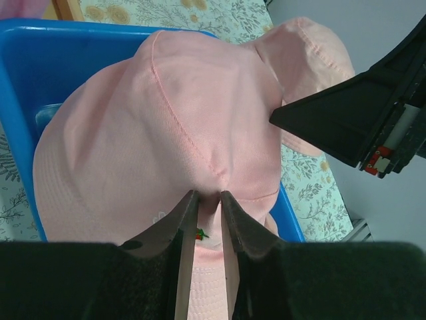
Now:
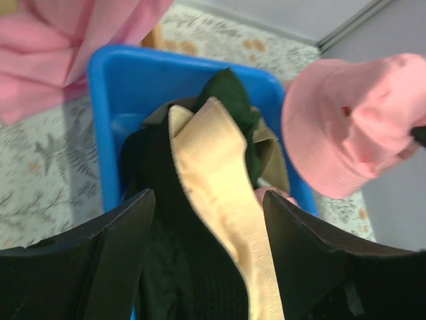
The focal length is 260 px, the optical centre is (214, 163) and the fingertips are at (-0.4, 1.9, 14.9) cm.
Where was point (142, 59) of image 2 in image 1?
[53, 34]
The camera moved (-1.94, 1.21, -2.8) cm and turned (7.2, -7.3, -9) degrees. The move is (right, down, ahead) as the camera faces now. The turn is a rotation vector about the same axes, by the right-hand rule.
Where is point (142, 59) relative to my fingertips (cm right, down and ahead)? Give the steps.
Same point in image 1: (53, 34)
Lens distortion: small
Corrected for the turn = (53, 34) rotated by (-7.2, 7.3, 9) degrees = (119, 61)
Parallax in x = 119 - 142 = -23 px
Pixels from centre = 119 - 214 = -95 px
Depth = (focal length * move right - pixels from centre * move ahead) / parallax = (260 * (-1.94) - (-95) * (-2.8)) / (-23) = (-504.4 - 266) / (-23) = -770.4 / (-23) = 33.5 cm
Right of the camera ≈ -9.4 cm
Down from the camera ≈ -13.5 cm
Offset = (right, down, depth) - fingertips = (-9.4, -13.5, 33.5) - (-0.4, 1.9, 14.9) = (-9.0, -15.4, 18.6) cm
Between the fingers? no
